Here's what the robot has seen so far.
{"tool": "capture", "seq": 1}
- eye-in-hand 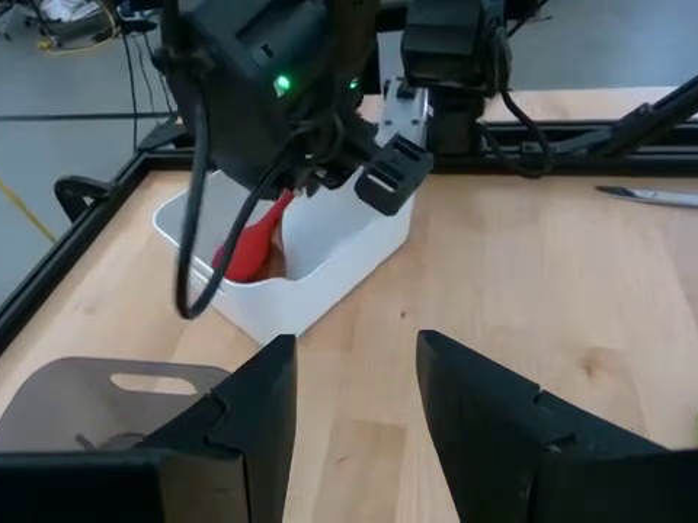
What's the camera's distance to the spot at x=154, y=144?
It's 56.8cm away.
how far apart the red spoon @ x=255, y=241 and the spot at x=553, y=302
Estimated: 23.6cm.
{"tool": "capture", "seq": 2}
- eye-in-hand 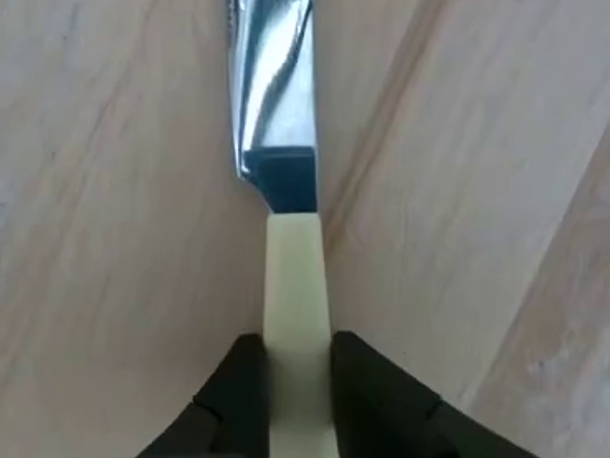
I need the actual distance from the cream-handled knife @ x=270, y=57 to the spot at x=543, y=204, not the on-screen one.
Looks like 5.8cm.
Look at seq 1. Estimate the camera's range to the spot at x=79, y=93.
Approximately 300.9cm.
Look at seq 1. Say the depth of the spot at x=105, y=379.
27.7cm from the camera.
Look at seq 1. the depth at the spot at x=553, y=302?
Close to 36.9cm.
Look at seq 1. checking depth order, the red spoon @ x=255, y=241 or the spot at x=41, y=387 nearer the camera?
Pretty sure it's the spot at x=41, y=387.
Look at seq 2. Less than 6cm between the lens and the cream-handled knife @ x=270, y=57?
No.
